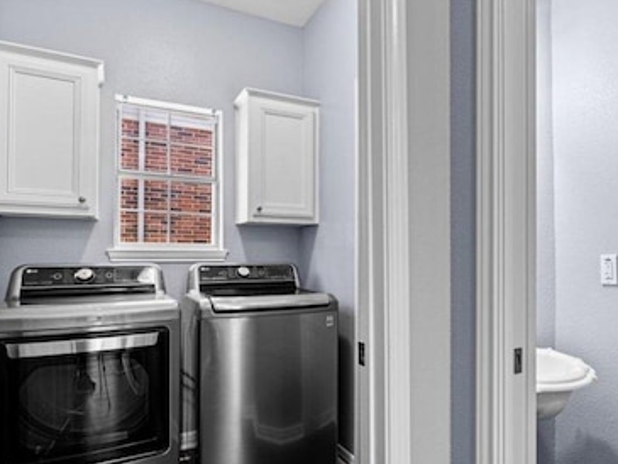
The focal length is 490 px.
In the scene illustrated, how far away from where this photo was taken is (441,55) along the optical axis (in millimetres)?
1011

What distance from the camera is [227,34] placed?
339 cm

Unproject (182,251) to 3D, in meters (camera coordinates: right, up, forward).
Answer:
(-0.75, -0.13, 3.21)

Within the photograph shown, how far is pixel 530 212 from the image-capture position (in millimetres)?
987

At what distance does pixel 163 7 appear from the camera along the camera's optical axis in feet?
10.7

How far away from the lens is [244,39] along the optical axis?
3.43 m

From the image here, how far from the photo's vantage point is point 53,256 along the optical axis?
2.99 meters

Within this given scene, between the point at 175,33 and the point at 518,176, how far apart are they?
2824 mm

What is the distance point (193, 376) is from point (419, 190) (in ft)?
6.01

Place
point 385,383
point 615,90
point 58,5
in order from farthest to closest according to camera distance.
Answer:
1. point 58,5
2. point 615,90
3. point 385,383

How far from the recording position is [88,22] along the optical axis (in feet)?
10.2

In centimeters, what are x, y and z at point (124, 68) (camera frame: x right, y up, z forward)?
(-104, 94, 317)

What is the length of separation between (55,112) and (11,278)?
853 mm

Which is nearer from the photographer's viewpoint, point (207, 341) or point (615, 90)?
point (615, 90)

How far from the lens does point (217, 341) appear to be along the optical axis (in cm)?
238

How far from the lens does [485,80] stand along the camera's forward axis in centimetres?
99

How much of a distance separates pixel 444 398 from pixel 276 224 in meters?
2.38

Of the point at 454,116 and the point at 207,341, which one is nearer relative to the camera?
the point at 454,116

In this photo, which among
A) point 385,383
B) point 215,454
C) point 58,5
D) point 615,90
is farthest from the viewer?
point 58,5

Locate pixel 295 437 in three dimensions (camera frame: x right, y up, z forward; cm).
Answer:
(-6, -105, 249)

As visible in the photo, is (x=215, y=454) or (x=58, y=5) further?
(x=58, y=5)

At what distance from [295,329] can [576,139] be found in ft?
5.19

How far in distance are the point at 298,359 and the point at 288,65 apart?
206 centimetres
